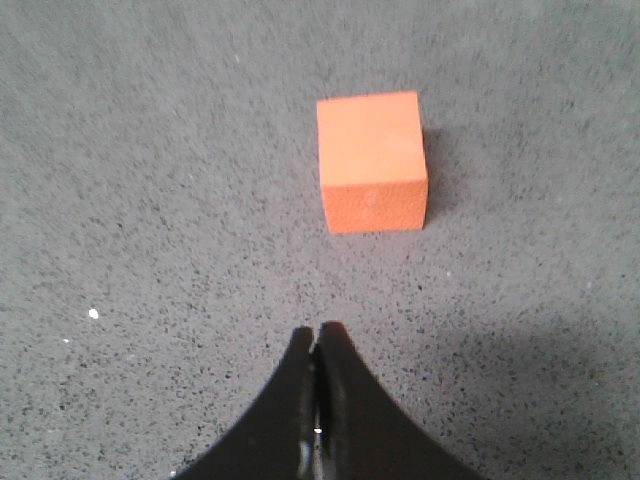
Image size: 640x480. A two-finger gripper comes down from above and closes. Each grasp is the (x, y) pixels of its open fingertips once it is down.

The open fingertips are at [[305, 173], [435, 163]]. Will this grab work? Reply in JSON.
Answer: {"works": true}

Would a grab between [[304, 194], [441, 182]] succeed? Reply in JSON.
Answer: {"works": true}

